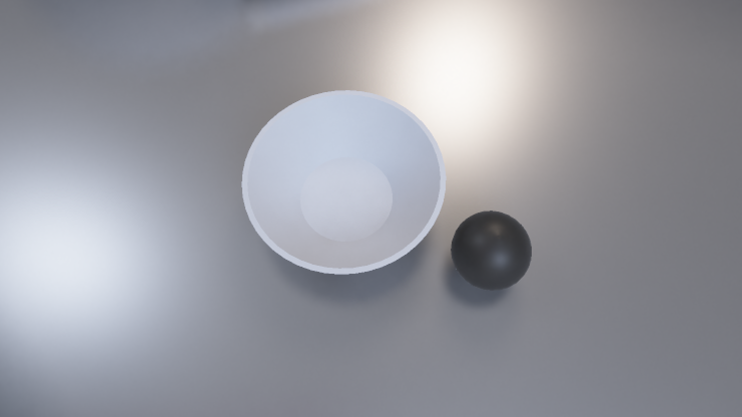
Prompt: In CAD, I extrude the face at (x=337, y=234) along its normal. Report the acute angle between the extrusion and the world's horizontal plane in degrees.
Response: Roughly 90°.

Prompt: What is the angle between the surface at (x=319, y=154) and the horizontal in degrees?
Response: Roughly 51°.

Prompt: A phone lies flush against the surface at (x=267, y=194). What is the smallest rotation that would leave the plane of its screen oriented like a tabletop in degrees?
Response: Roughly 51°.

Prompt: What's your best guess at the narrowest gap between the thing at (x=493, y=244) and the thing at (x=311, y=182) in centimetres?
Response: Roughly 1.4 cm.

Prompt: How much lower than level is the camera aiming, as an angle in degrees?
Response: Roughly 67°.

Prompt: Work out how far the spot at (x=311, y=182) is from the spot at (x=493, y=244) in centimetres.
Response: Roughly 11.8 cm.

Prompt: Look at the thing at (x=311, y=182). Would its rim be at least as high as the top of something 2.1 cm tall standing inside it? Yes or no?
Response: Yes.

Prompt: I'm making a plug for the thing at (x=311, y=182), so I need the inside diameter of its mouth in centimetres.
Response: Roughly 10.6 cm.

